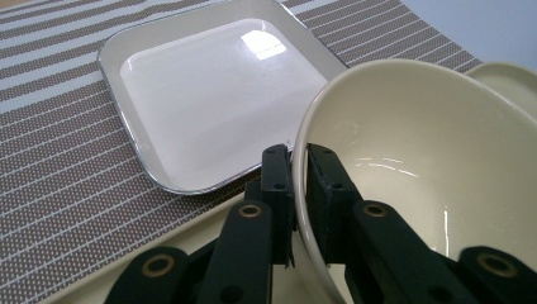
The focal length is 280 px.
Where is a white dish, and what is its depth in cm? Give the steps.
Pixel: (204, 67)
Opposite edges: (127, 128), (319, 42)
Size in the image = √((319 - 127)² + (128 - 42)²) = 210 px
True size ≈ 14.9 cm
Distance = focal length × true size / size in the image = 280 × 14.9 / 210 = 19.9 cm
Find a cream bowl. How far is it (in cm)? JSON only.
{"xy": [431, 139], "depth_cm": 12.7}
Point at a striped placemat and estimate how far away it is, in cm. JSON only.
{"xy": [84, 209], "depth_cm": 14.9}
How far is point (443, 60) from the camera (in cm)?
23.5
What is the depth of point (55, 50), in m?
0.21
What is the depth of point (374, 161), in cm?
14.2
